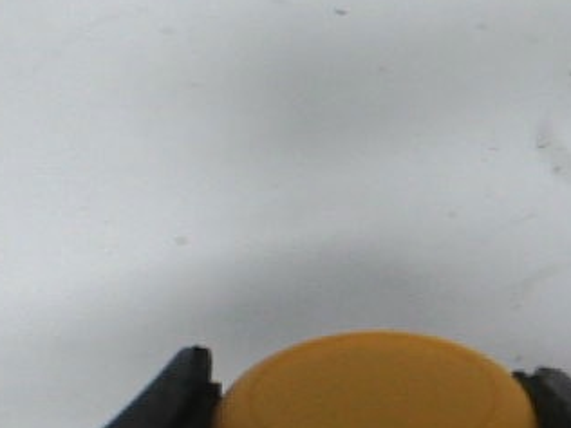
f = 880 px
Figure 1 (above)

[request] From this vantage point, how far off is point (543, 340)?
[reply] 8.1 in.
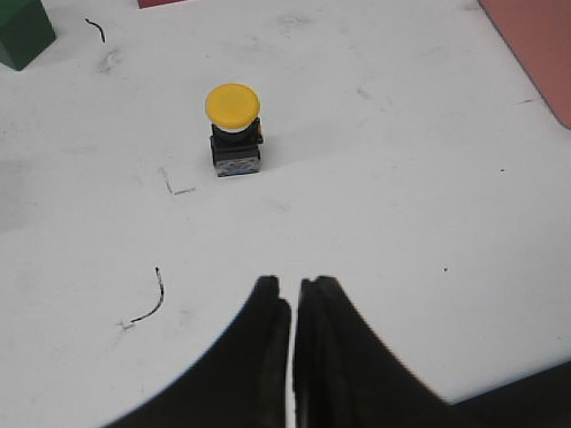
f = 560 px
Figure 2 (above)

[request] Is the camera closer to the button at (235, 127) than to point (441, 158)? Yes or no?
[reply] Yes.
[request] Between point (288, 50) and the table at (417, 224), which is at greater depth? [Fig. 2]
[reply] Point (288, 50).
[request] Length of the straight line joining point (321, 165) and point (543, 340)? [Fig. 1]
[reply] 2.7 in.
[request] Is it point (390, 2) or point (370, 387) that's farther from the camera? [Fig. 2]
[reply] Point (390, 2).
